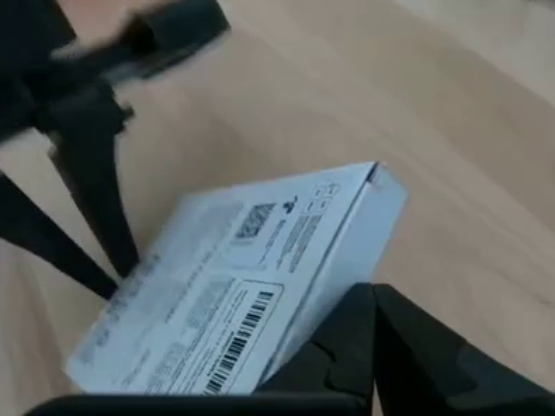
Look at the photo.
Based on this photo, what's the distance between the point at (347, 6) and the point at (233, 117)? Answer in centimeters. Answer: Straight line: 9.8 centimeters.
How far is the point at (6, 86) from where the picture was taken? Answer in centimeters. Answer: Roughly 15.5 centimeters.
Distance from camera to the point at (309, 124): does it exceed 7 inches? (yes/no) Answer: Yes
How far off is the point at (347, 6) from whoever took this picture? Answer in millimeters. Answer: Looks like 268 millimeters.
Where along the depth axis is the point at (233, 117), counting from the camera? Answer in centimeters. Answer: Estimated at 24.6 centimeters.
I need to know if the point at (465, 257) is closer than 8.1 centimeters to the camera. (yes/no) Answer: No
